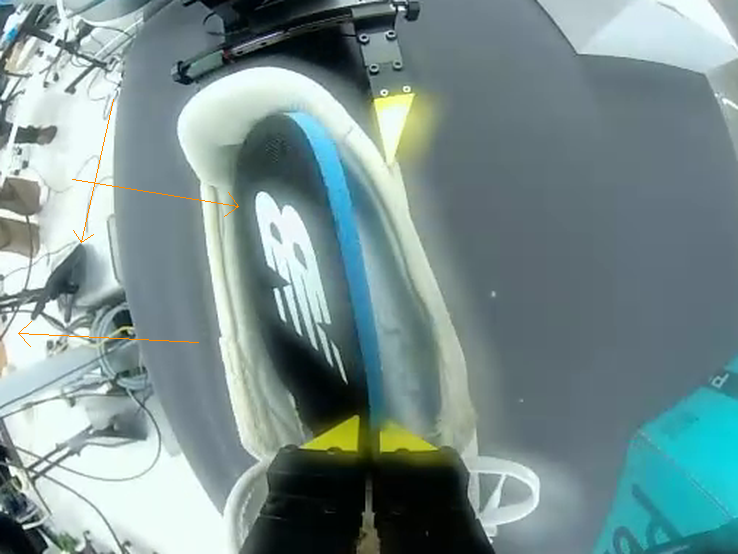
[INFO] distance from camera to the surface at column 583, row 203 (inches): 6.7
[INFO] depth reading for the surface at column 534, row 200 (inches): 6.8
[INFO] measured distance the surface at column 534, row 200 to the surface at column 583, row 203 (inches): 1.6
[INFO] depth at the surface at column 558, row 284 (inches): 6.9
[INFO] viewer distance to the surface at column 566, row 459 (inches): 7.1
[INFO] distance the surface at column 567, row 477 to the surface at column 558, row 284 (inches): 6.8
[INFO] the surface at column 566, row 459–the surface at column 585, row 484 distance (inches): 2.1
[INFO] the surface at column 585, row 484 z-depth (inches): 7.2
